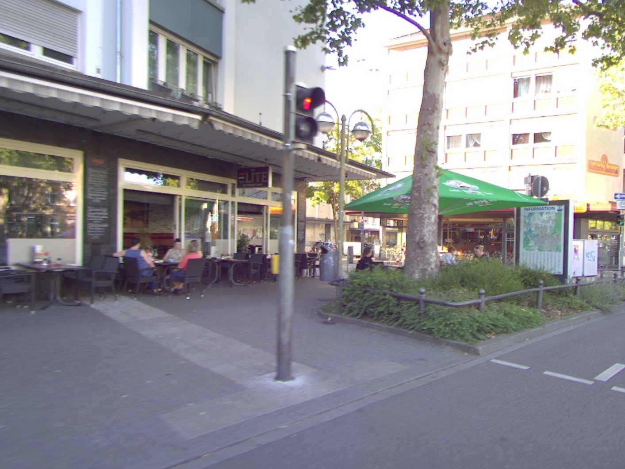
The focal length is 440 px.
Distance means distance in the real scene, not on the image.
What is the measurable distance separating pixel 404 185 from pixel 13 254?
813 cm

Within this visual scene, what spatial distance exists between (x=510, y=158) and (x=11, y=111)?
83.4ft

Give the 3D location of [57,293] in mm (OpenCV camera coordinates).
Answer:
(-4738, 1058, 8507)

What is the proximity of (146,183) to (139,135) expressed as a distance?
1.13 meters

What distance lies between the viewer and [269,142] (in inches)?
399

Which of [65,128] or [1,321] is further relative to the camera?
[65,128]

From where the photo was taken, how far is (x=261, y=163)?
13.5m

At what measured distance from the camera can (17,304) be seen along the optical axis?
814 cm

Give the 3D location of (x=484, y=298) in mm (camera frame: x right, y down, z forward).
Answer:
(2572, 928, 6403)

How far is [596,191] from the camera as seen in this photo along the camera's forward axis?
2499 centimetres

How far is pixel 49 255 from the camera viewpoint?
9.15m

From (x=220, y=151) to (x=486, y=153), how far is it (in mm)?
20600

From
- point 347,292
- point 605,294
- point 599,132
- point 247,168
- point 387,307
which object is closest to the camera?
point 387,307

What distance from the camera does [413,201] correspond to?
8.70 metres

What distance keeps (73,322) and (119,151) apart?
4.53 meters

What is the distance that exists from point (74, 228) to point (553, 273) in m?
11.3

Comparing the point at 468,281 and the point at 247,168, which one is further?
the point at 247,168

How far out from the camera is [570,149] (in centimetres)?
2486

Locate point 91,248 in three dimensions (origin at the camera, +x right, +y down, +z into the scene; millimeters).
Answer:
(-4763, 291, 9854)

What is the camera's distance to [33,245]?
8934mm

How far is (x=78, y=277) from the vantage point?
885 cm

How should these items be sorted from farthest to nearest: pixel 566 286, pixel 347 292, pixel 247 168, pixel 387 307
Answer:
pixel 247 168 → pixel 566 286 → pixel 347 292 → pixel 387 307

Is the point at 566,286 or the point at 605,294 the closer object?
the point at 605,294
